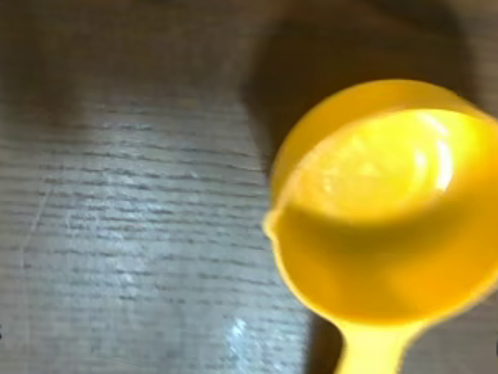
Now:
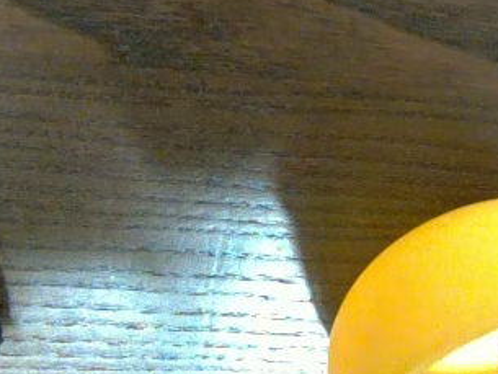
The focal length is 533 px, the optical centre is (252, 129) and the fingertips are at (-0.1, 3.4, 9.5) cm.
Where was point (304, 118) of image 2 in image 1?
[253, 40]
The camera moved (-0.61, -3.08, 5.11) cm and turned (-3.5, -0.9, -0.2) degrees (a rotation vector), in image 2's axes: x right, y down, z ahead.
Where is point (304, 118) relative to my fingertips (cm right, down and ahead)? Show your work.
In image 1: (253, 40)
Lens distortion: small
With the camera's turn undone = (253, 40) rotated by (3.5, 0.9, 0.2) degrees = (262, 6)
Parallax in y = 6 - 118 = -112 px
Pixels from centre = 6 - 129 = -123 px
Depth = (focal length * move down - pixels from centre * move ahead) / parallax = (533 * (-3.08) - (-123) * 5.11) / (-112) = (-1641.64 - (-628.53)) / (-112) = -1013.11 / (-112) = 9.0 cm
Right of the camera = (x - centre x) * depth / focal length = (304 - 252) * 9.0 / 533 = 0.9 cm
Down from the camera = (y - centre y) * depth / focal length = (118 - 129) * 9.0 / 533 = -0.2 cm
Offset = (right, down, depth) - fingertips = (0.9, -0.2, 9.0) - (-0.1, 3.4, 9.5) = (1.0, -3.6, -0.5) cm
Between the fingers? no
